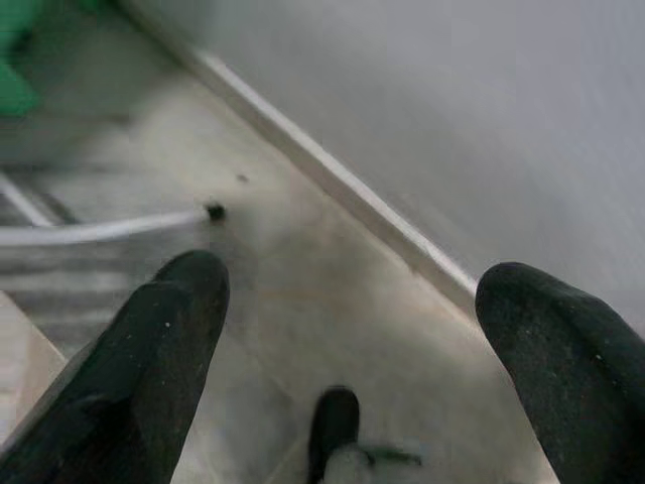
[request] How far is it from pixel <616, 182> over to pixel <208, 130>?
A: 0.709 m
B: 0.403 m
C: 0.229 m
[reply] A: 0.709 m
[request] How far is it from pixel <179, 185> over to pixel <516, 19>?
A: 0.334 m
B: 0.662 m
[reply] B: 0.662 m
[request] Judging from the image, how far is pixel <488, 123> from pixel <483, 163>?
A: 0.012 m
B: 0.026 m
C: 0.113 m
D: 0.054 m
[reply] D: 0.054 m
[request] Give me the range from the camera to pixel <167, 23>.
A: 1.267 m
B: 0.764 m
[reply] B: 0.764 m
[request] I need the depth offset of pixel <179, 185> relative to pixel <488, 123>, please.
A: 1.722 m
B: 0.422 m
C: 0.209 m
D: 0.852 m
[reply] B: 0.422 m
